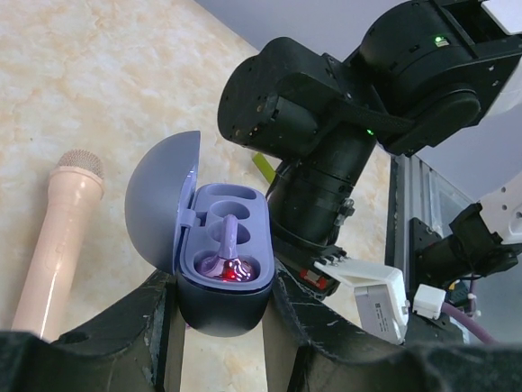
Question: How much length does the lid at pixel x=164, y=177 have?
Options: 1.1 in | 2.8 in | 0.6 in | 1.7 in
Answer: 1.7 in

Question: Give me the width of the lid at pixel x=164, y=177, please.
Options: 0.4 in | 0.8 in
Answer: 0.8 in

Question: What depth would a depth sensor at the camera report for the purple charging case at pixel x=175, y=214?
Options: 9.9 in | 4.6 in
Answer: 4.6 in

